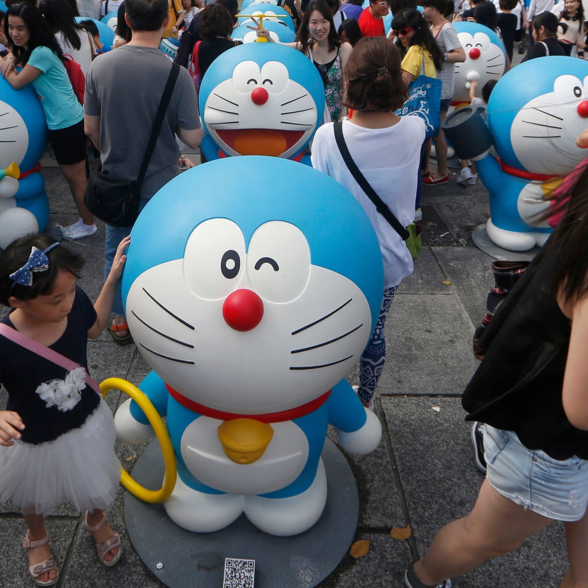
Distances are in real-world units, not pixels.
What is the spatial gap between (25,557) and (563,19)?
7.96 metres

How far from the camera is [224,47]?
5.15 m

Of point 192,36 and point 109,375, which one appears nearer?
point 109,375

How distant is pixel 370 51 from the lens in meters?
2.38

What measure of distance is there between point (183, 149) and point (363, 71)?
17.8 ft

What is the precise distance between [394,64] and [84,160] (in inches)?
124

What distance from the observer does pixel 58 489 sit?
2055mm

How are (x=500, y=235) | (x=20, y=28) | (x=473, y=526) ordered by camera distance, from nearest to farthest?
1. (x=473, y=526)
2. (x=20, y=28)
3. (x=500, y=235)

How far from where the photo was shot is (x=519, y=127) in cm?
432

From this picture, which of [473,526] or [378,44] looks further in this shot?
[378,44]

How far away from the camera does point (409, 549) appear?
2.47m

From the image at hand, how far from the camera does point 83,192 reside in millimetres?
4762

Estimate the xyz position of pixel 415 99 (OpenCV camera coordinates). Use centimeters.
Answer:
(105, -168, 477)

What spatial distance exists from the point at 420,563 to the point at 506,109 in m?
3.55

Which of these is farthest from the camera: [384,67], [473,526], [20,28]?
[20,28]

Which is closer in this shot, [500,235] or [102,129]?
[102,129]

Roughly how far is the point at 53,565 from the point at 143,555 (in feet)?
1.20

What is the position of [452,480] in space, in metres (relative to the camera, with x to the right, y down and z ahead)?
(0.80, 0.95, 2.80)

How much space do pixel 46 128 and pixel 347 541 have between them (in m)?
3.74

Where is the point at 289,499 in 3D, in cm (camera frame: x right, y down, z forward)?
(-2, 90, 243)

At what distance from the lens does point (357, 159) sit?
2.38 meters

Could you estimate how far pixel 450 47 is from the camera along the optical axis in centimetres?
521

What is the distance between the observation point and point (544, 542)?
251cm
